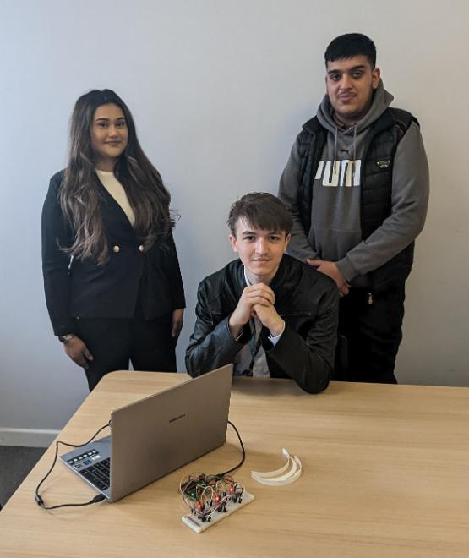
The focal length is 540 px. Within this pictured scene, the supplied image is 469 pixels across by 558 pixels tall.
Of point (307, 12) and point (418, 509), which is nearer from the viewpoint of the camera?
point (418, 509)

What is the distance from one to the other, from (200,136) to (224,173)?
18cm

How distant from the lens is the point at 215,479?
1.12 metres

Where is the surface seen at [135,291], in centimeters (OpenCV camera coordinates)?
(-38, 5, 205)

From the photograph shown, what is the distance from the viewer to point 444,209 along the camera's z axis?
2.24 m

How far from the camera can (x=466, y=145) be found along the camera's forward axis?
217 cm

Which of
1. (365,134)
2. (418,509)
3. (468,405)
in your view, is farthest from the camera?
(365,134)

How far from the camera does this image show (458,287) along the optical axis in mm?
2328

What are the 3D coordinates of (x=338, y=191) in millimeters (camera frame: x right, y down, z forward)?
(387, -326, 1996)

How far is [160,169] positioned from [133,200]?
0.34m

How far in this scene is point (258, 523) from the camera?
101 cm

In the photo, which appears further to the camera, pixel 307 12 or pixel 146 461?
pixel 307 12

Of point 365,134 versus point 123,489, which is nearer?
point 123,489

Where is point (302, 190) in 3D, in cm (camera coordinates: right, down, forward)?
(26, -34, 207)

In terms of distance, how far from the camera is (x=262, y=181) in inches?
90.6

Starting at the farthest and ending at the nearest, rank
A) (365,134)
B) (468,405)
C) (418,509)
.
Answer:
(365,134), (468,405), (418,509)

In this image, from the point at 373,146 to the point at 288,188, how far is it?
14.1 inches

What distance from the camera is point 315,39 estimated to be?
6.93ft

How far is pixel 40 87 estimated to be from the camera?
2.25 meters

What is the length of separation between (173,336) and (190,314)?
27 centimetres

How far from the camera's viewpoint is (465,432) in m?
1.30

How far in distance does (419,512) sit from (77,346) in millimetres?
1435

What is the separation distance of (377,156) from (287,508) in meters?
1.31
